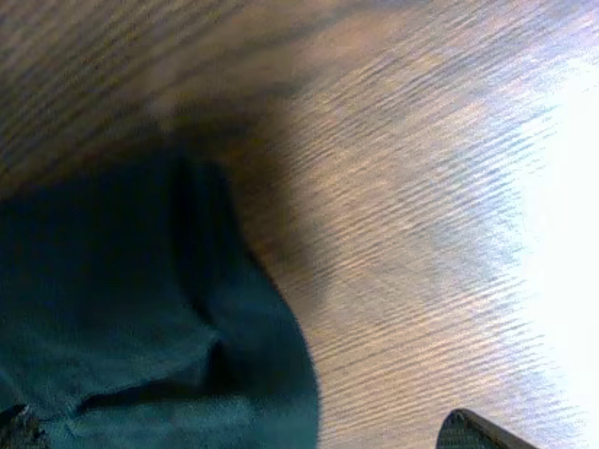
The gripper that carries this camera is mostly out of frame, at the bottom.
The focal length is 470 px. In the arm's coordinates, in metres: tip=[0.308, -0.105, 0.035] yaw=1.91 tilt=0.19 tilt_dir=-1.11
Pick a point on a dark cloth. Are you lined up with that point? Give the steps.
Dark cloth: at (84, 304)
Spot straight below the gripper: (269, 315)
Offset right in the image ~ -0.054 m
Offset up in the image ~ -0.001 m
Image right, in the arm's axes = (cos(yaw), sin(yaw)) = (cos(1.91), sin(1.91)) = (-0.333, 0.943)
Image up, in the arm's axes = (-sin(yaw), cos(yaw)) = (-0.943, -0.333)
Move = offset right * image right + offset up * image up = -0.054 * (-0.333, 0.943) + (-0.001) * (-0.943, -0.333) = (0.019, -0.051) m
New position = tip + move = (0.308, -0.105) + (0.019, -0.051) = (0.327, -0.156) m
Distance to move = sqrt(0.019**2 + (-0.051)**2) = 0.054 m
Lined up (within 0.02 m)? 0.054 >= 0.02, so no
